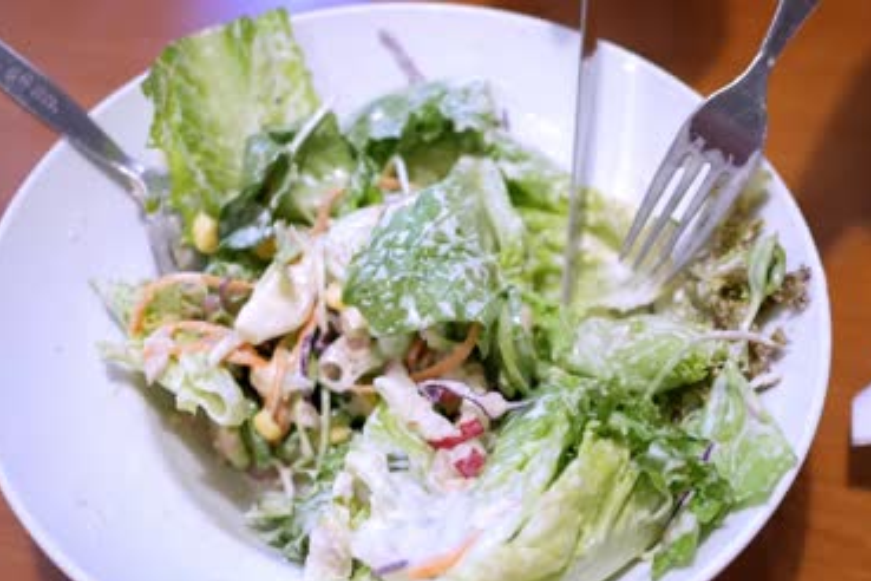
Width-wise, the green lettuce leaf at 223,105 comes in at 4.7cm.
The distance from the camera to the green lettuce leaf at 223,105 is 49.4cm.
